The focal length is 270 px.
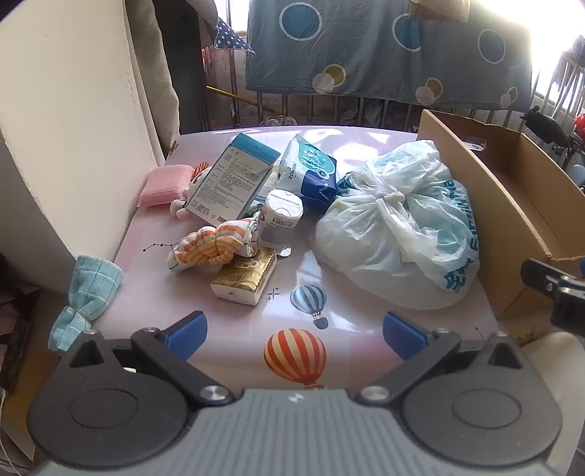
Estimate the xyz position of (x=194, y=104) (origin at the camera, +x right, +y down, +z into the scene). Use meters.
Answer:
(-0.325, -0.462, 0.746)

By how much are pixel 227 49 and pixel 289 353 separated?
91.2cm

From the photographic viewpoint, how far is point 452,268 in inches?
9.82

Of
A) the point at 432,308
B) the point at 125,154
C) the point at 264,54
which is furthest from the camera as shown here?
the point at 264,54

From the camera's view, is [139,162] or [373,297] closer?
[373,297]

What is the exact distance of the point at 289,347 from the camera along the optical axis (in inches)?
10.46

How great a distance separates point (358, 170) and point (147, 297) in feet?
1.075

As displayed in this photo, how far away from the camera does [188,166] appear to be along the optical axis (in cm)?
45.6

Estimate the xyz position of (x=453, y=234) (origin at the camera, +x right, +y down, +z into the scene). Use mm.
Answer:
(169, -15, 257)

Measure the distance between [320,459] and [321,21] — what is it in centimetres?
154.5

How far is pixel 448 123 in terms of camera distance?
42.4cm

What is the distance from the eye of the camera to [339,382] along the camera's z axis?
0.799 feet

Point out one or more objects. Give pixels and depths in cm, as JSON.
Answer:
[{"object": "rolled striped cloth", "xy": [216, 244], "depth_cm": 27.7}, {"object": "pink sponge", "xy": [165, 185], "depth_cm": 40.6}, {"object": "teal cloth", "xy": [86, 297], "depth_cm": 23.6}, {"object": "blue-and-white carton", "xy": [234, 179], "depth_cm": 34.1}, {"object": "white canister", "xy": [280, 222], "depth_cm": 29.6}, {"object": "knot", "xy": [388, 197], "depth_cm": 28.8}]

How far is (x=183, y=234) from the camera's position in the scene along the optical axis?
1.234ft

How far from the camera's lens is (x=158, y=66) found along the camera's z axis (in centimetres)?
39.5

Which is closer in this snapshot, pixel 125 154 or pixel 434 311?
pixel 434 311

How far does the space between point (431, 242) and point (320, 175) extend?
17.1 cm

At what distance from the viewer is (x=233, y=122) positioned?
1483 millimetres
